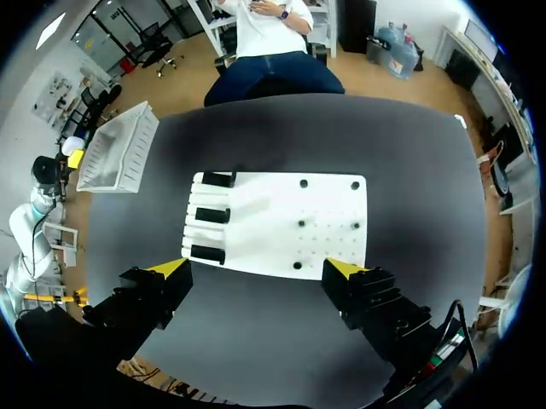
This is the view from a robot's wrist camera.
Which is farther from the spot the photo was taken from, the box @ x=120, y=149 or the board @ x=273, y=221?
the box
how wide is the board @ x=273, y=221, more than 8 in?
Nope
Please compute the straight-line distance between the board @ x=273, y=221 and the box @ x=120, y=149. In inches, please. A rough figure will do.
Straight line: 22 in.
